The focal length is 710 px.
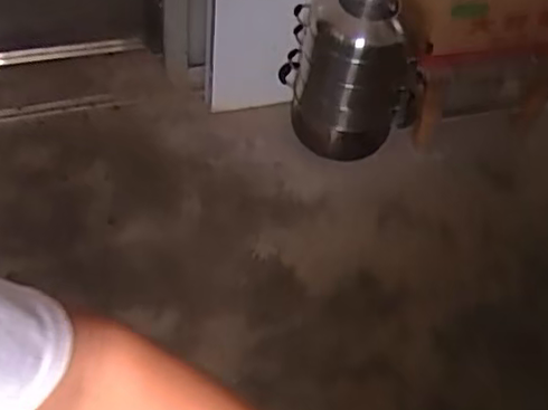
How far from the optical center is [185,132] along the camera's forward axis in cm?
188.1

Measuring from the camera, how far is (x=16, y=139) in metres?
1.77

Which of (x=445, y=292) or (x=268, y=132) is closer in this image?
(x=445, y=292)

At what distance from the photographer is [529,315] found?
1.62 metres

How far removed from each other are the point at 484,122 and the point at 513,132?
0.275 feet

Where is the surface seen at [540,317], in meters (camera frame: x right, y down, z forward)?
(0.584, 0.244, 1.614)

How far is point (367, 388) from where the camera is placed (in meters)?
1.58

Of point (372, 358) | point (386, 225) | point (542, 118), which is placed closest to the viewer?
point (372, 358)

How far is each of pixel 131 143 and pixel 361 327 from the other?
73.8 cm

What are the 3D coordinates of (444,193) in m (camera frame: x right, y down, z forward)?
(0.433, -0.032, 1.831)

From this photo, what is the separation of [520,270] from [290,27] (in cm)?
80.2

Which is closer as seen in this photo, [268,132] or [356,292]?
[356,292]

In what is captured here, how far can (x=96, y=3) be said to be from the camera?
193.6 cm

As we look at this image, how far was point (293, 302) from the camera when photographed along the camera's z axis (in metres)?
1.57

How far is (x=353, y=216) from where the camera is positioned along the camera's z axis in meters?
1.79

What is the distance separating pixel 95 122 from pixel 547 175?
117.1cm

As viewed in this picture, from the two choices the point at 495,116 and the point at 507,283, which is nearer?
the point at 507,283

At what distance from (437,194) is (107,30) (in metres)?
1.01

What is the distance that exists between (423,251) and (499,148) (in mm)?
386

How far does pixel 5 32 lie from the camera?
1880mm

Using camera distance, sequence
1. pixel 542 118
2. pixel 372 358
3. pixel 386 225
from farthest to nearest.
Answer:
pixel 542 118
pixel 386 225
pixel 372 358

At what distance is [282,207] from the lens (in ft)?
5.84

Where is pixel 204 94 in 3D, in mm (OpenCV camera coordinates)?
(-191, -303, 1914)
